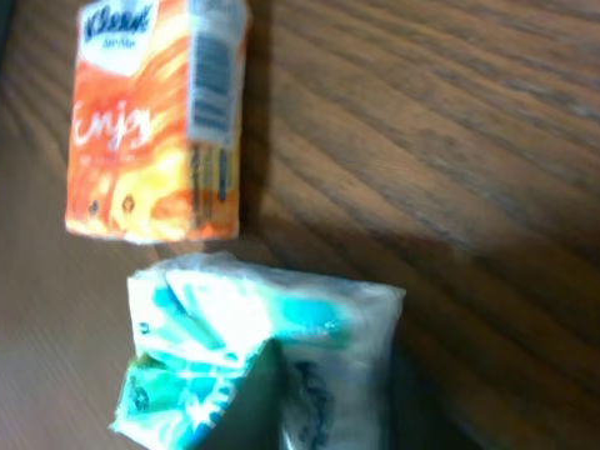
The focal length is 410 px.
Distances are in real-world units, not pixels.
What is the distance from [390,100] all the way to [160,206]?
0.064 m

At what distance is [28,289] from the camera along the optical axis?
0.208 meters

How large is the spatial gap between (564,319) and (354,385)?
0.044 metres

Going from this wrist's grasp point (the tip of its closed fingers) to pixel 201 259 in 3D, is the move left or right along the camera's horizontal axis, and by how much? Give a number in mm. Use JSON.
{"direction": "left", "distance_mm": 32}

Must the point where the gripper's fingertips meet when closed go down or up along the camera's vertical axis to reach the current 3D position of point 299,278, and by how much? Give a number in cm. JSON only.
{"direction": "up", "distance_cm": 2.2}

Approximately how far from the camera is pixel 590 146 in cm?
7.6

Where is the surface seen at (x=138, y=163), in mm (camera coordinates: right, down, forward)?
(-43, -17, 111)

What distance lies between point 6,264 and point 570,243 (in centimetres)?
25.5

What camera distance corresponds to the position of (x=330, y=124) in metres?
0.110

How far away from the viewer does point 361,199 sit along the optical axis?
0.342 feet

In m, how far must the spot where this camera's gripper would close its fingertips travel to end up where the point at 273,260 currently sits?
0.037

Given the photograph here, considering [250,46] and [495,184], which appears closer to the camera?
[495,184]

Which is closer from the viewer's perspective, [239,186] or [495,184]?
[495,184]

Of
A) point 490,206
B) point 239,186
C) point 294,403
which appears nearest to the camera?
point 294,403

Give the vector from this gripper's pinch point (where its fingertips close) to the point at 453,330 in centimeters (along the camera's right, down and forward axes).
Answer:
(3.0, -1.0, -0.4)

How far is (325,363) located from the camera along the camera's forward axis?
0.256 ft

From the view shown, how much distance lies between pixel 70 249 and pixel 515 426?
18.3 centimetres

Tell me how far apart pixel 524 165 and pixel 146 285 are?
9.5 cm

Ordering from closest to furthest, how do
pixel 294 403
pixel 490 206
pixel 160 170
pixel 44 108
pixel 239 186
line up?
pixel 294 403
pixel 490 206
pixel 160 170
pixel 239 186
pixel 44 108

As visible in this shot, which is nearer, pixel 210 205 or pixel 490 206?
pixel 490 206

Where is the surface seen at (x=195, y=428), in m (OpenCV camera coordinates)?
(-0.025, 0.049, 0.099)

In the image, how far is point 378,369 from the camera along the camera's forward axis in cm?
7.6

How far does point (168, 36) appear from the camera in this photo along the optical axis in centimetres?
10.9

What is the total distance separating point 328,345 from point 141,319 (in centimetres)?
5.7

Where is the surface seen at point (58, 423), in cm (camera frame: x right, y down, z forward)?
(-11.0, 9.1, 19.1)

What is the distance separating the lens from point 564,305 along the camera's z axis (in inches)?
3.07

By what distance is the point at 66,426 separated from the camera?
18.6 cm
